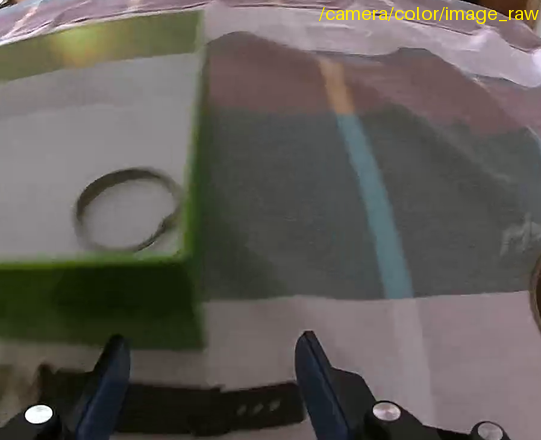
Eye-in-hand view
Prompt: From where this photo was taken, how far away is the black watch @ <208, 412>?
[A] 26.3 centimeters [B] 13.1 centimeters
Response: [B] 13.1 centimeters

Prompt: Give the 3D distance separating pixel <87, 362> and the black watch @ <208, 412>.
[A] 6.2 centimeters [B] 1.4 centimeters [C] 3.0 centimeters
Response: [A] 6.2 centimeters

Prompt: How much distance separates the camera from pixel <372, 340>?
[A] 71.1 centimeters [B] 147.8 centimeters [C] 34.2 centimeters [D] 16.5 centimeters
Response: [D] 16.5 centimeters

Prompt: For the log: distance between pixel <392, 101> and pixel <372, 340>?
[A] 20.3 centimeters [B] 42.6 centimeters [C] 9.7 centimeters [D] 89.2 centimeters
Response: [A] 20.3 centimeters

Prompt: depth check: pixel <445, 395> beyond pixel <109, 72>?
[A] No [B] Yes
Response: [A] No

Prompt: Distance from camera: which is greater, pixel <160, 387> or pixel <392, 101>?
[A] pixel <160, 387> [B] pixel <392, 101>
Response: [B] pixel <392, 101>

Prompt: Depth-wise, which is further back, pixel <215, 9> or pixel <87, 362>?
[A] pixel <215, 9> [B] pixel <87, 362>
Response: [A] pixel <215, 9>

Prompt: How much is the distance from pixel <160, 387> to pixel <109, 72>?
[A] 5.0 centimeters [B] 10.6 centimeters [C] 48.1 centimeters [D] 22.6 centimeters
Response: [D] 22.6 centimeters

